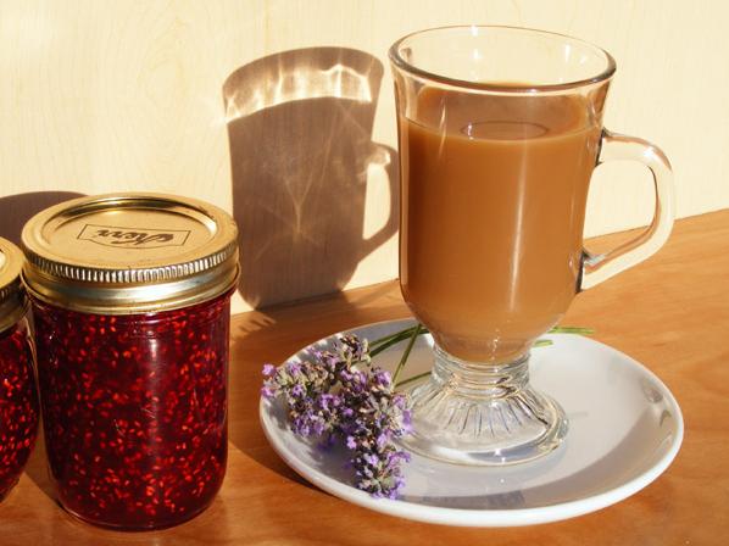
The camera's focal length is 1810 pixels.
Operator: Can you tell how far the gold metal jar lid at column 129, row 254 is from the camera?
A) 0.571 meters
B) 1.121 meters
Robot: A
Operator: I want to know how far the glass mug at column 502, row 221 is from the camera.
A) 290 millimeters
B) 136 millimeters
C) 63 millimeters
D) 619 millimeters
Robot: D
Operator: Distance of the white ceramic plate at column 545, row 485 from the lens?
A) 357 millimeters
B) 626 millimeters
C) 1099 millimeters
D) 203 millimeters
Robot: B
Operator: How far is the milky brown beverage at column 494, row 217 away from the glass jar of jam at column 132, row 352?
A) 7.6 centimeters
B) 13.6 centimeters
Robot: B
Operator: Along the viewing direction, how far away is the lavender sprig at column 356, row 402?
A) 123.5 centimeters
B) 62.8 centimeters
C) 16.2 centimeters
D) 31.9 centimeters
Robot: B
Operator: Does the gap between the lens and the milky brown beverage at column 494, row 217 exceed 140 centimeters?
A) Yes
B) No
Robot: B
